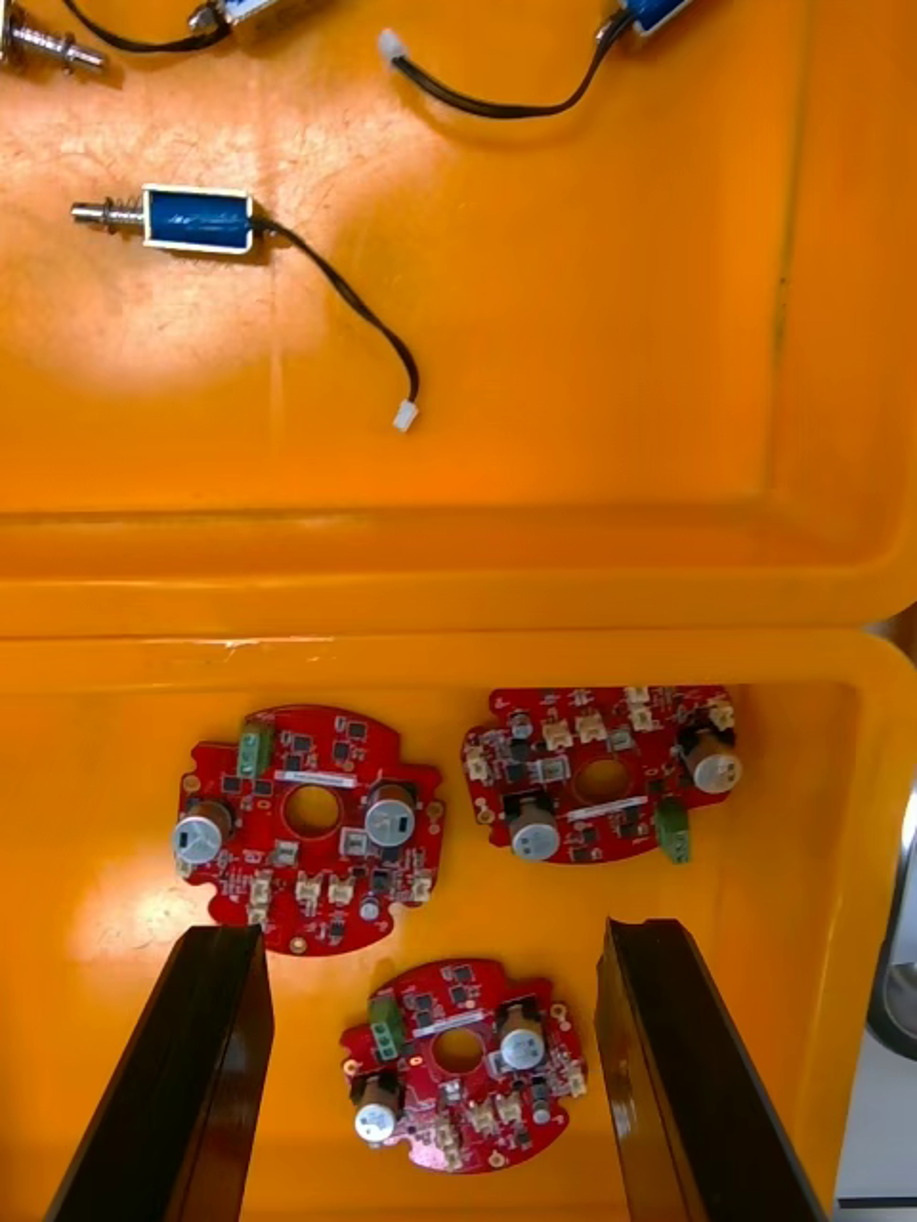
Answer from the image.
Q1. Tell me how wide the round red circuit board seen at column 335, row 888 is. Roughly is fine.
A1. My estimate is 88 millimetres.

